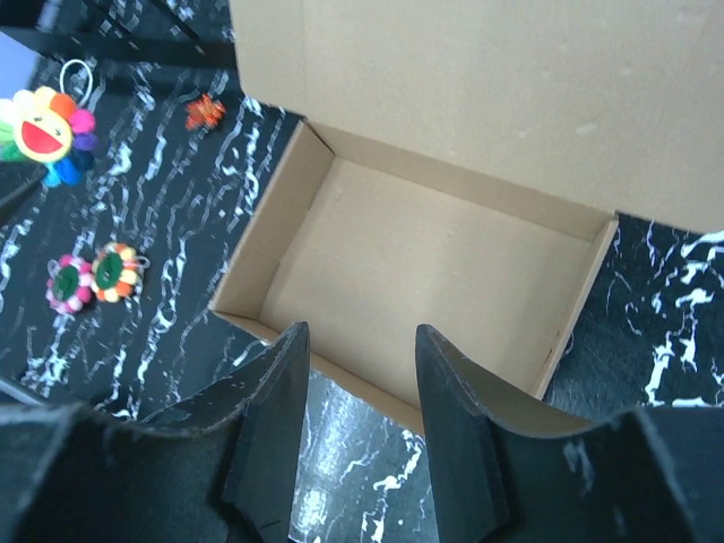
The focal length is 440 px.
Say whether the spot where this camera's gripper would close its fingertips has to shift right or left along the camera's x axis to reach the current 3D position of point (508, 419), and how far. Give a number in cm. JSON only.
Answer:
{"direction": "right", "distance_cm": 2.5}

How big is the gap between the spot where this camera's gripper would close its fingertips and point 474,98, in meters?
0.211

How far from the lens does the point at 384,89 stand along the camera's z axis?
1.062 ft

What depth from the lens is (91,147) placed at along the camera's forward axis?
1.109 ft

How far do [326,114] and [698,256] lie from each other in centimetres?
30.1

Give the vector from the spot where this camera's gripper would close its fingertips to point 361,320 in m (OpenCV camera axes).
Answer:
(-0.003, 0.020, 0.241)

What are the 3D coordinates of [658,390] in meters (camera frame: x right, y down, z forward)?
(0.206, 0.080, 0.308)

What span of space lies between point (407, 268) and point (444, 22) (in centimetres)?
18.8

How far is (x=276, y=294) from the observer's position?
1.388 ft

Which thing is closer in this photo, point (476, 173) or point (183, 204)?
point (476, 173)

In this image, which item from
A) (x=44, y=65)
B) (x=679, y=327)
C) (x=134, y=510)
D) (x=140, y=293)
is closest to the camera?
(x=134, y=510)

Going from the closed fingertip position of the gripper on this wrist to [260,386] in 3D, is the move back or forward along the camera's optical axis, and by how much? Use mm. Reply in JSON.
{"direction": "back", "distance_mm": 58}

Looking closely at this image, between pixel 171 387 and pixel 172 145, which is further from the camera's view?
pixel 172 145

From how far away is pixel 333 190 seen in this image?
42.5 centimetres

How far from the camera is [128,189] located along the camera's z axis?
1.701ft

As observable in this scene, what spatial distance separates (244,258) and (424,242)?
15.6cm

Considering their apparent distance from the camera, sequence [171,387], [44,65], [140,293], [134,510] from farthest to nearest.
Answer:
[44,65] > [140,293] > [171,387] > [134,510]

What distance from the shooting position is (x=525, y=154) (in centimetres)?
29.4

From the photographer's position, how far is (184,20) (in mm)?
541

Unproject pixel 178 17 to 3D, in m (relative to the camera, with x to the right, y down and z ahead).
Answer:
(-0.228, -0.313, 0.530)

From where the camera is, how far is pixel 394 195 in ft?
1.323

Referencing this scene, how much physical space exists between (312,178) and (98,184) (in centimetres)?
30.3

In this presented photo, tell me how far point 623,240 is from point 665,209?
0.254ft

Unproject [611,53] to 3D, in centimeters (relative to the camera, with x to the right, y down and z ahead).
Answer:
(13.3, -12.1, 23.8)

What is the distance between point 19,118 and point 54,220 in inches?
10.58

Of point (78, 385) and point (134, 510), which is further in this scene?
point (78, 385)

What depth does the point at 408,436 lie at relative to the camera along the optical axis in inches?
14.16
